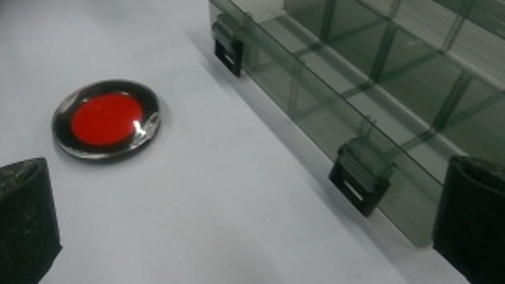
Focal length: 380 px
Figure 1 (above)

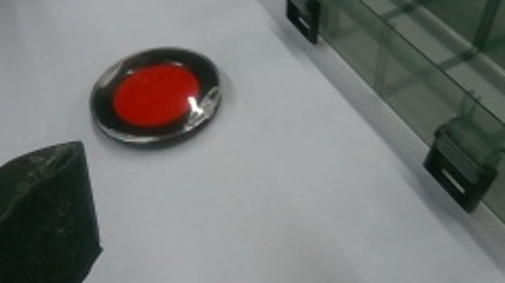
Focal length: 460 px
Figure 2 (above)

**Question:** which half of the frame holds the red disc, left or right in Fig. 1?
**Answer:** left

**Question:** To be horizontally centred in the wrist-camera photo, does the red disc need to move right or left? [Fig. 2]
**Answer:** right

